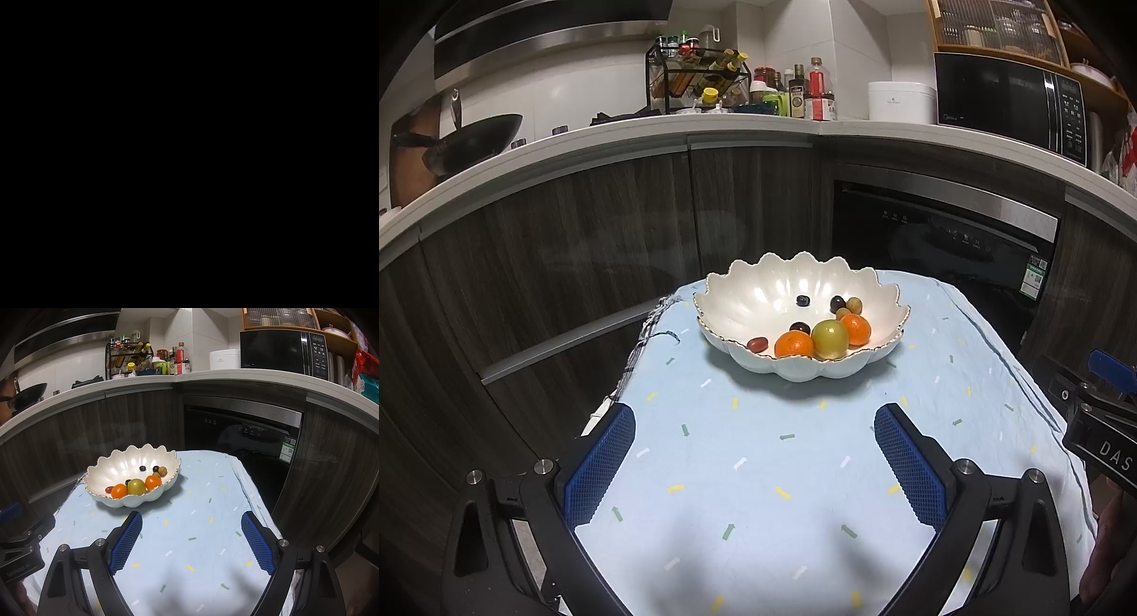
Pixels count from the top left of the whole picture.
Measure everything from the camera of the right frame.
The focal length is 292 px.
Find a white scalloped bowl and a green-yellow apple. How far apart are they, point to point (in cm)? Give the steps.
White scalloped bowl: pixel (739, 304), depth ≈ 44.9 cm
Green-yellow apple: pixel (831, 338), depth ≈ 33.3 cm
Gap across the image ≈ 12.1 cm
Depth gap = 44.9 - 33.3 = 11.6 cm
Straight-line distance = sqrt(gap across the image^2 + depth gap^2) = sqrt(12.1^2 + 11.6^2) = 16.8 cm
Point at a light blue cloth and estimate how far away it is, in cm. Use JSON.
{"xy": [758, 474], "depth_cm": 23.4}
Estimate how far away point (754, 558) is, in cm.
16.6
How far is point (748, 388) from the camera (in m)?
0.326
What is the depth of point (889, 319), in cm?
36.9
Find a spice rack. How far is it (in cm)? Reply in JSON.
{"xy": [697, 80], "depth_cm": 76.0}
